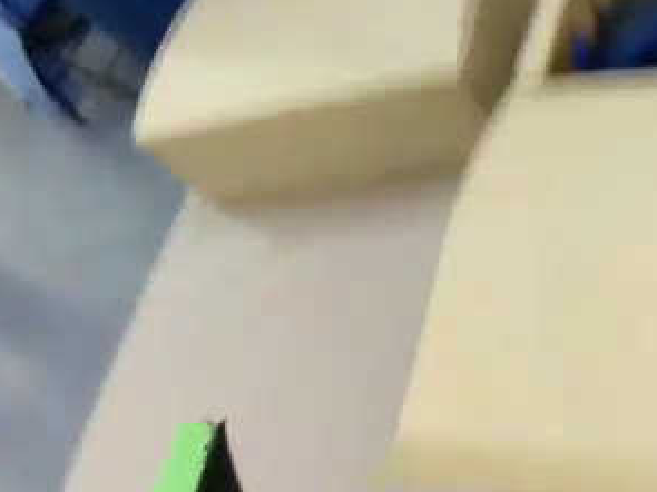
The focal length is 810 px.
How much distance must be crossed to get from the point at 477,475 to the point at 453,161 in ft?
0.866

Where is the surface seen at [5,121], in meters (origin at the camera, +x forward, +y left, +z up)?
(2.839, 1.214, 0.453)

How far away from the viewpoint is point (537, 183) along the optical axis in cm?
32.0

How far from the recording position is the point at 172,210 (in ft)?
6.443

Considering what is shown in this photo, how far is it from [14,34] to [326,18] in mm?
1931

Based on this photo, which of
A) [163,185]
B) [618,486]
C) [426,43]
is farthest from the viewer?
[163,185]

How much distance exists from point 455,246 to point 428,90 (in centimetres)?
13.0

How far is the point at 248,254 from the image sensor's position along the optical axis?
54.1 cm

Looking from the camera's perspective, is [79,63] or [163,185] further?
[79,63]

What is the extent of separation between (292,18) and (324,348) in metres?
0.211

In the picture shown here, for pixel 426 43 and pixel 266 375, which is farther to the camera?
pixel 266 375

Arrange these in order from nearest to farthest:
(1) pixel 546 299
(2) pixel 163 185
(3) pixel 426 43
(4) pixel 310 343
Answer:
(1) pixel 546 299 < (3) pixel 426 43 < (4) pixel 310 343 < (2) pixel 163 185

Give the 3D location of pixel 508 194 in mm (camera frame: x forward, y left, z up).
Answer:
(324, -74, 21)

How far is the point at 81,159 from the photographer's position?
234.9cm

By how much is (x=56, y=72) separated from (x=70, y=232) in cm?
55.6

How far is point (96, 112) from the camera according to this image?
245.2cm

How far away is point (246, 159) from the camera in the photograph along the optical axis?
1.721 feet

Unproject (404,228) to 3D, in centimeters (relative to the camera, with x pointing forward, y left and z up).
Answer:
(47.8, -4.5, 1.1)

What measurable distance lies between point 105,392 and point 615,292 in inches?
15.54

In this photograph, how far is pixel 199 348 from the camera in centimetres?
52.2

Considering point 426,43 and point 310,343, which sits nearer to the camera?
point 426,43

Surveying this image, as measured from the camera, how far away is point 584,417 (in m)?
0.242

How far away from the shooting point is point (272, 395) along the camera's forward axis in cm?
46.9
